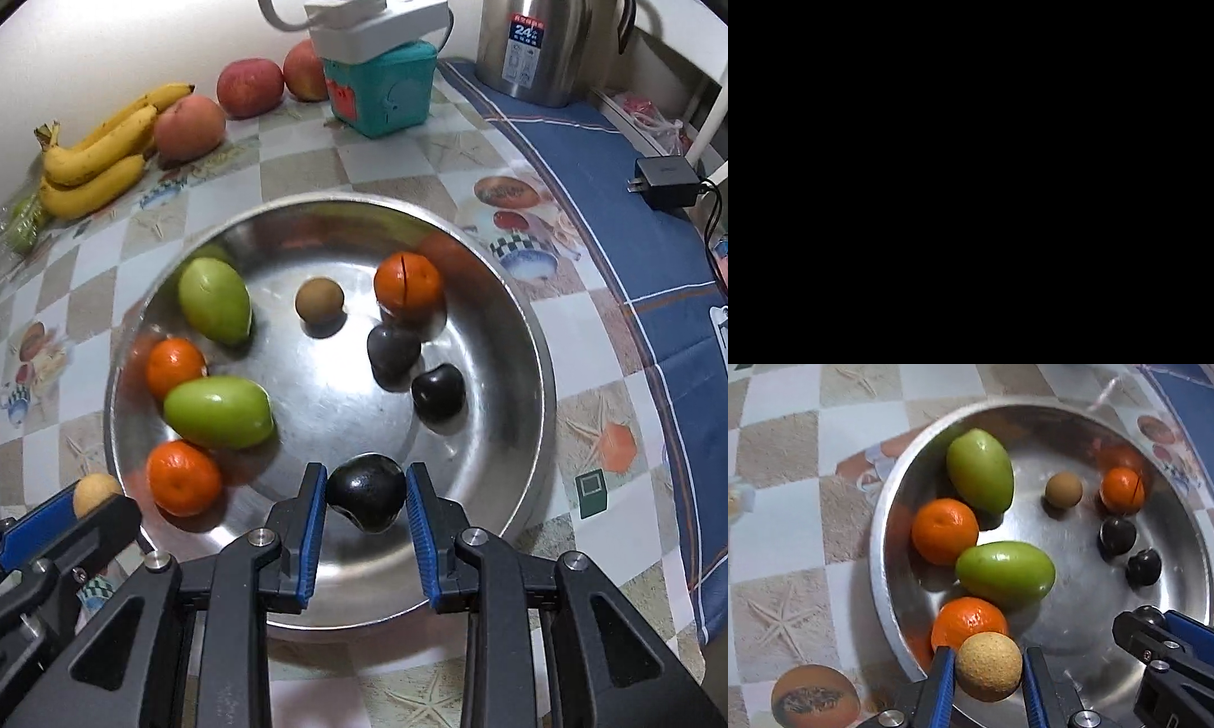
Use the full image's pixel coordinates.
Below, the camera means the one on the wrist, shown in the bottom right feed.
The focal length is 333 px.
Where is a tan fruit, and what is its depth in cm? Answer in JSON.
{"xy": [989, 666], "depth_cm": 10.5}
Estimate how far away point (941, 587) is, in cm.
19.5
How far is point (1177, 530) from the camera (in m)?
0.231
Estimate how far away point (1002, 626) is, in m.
0.167
